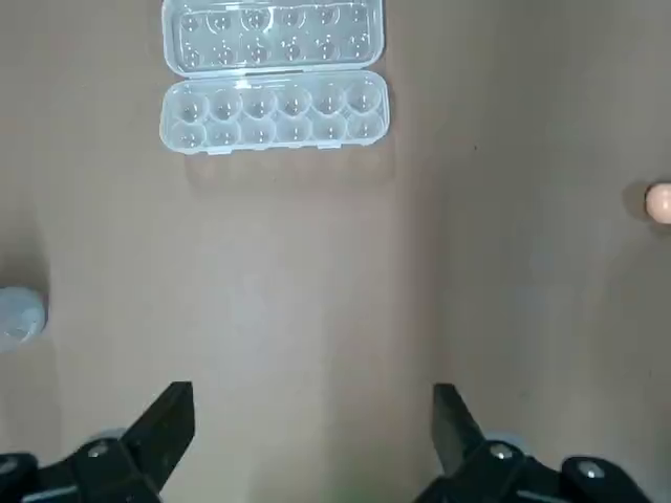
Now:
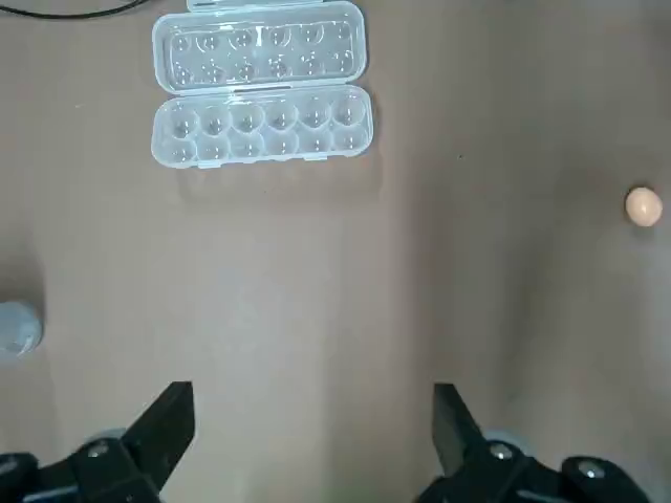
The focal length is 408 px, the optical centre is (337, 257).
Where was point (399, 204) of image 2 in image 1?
[413, 196]
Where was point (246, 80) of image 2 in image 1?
[258, 63]
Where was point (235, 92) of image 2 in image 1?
[246, 76]
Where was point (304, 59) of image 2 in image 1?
[319, 42]
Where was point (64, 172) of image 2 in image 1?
[68, 155]
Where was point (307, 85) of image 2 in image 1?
[321, 70]
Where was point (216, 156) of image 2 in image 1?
[226, 142]
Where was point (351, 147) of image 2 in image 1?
[366, 135]
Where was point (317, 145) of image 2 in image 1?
[330, 132]
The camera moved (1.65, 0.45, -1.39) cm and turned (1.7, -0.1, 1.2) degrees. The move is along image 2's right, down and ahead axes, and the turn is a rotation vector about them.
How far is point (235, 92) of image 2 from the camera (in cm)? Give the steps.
In image 1: (246, 76)
Lens distortion: small
With the camera's turn undone = (246, 76) rotated by (-1.7, 0.1, -1.2) degrees = (244, 92)
Shift in x = 244 − 235 = 9 px, too small to triangulate
Depth by eye ≈ 59.5 cm
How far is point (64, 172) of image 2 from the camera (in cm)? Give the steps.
In image 1: (68, 155)
Lens distortion: small
With the camera's turn undone = (68, 155) rotated by (-1.7, 0.1, -1.2) degrees = (69, 173)
Shift in x = 69 − 64 = 5 px, too small to triangulate
Depth by eye ≈ 61.5 cm
